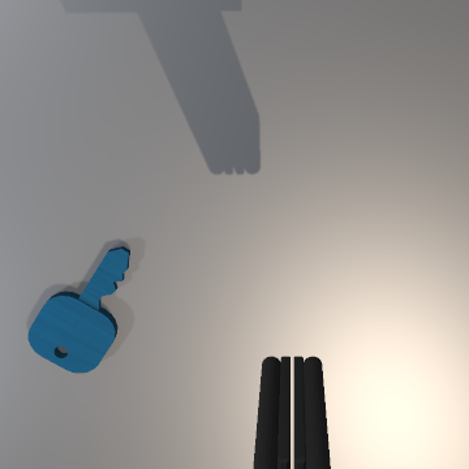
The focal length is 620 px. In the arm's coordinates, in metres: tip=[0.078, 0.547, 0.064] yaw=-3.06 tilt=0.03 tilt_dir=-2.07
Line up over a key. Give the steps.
Key: at (81, 319)
Going straight down, the gripper lands at: (289, 288)
Error right in the image ≈ -0.060 m
Error up in the image ≈ -0.008 m
Image right, in the arm's axes = (cos(yaw), sin(yaw)) = (cos(-3.06), sin(-3.06)) = (-0.997, -0.082)
Image up, in the arm's axes = (-sin(yaw), cos(yaw)) = (0.082, -0.997)
Move = error right · image right + error up · image up = -0.060 · (-0.997, -0.082) + (-0.008) · (0.082, -0.997) = (0.059, 0.013) m
New position = tip + move = (0.078, 0.547) + (0.059, 0.013) = (0.137, 0.560) m
Length of the move = √(0.059² + 0.013²) = 0.060 m
Already lined up (within 0.02 m)? 0.060 ≥ 0.02, so no
